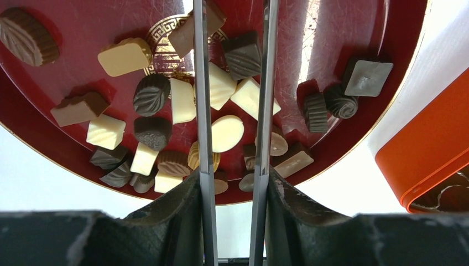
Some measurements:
Q1. Does the chocolate at column 154, row 87 have a width smaller than 40 millimetres?
Options: Yes | No
A1. Yes

Q2. In camera terms, the target is the chocolate at column 154, row 87: what left/right, up/down and forward/back move should the dark-red plate at column 331, row 30 make to get there?
Options: left: 124 millimetres / up: 36 millimetres / forward: 12 millimetres | left: 124 millimetres / down: 36 millimetres / forward: 12 millimetres | right: 124 millimetres / down: 36 millimetres / forward: 12 millimetres | right: 124 millimetres / up: 36 millimetres / forward: 12 millimetres
A2. left: 124 millimetres / down: 36 millimetres / forward: 12 millimetres

